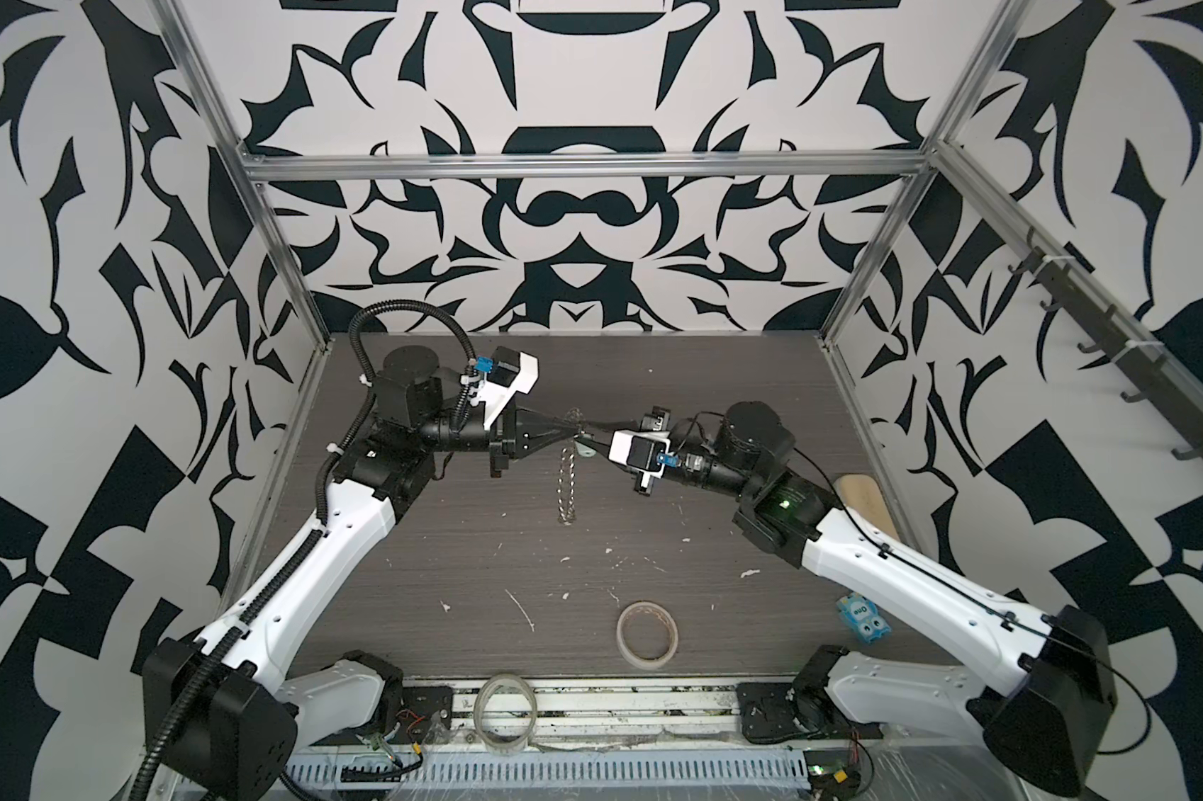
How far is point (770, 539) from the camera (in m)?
0.54
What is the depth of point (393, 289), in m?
1.18
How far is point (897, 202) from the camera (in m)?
1.00
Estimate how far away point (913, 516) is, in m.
1.01
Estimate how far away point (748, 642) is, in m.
0.82
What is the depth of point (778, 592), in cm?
86.7
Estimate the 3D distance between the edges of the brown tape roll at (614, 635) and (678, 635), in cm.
10.0
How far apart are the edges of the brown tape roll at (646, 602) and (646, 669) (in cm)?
9.5
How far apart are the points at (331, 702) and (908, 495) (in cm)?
103.4
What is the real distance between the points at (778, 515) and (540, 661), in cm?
45.5
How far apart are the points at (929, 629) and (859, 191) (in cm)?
82.8
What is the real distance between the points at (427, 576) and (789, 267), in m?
0.94
